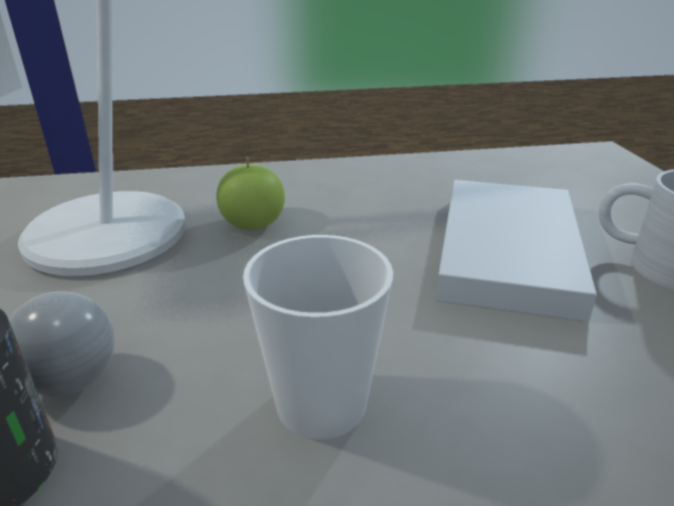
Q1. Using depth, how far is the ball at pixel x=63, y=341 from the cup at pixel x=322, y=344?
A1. 163 mm

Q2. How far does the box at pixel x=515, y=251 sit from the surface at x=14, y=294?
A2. 424 mm

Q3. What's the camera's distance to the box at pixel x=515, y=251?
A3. 462 mm

